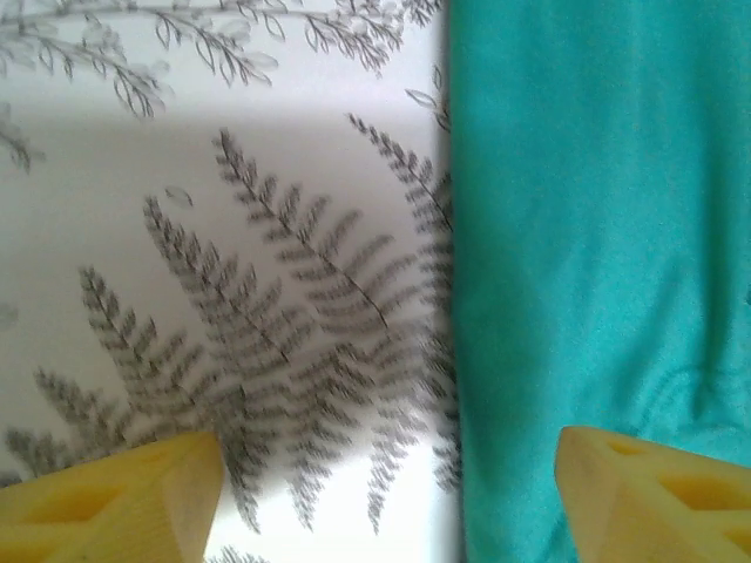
Projected onto the approach axis, the distance from the fingertips to the teal cloth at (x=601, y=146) comes to 56 mm.
With respect to the fingers, the teal cloth is located on the right.
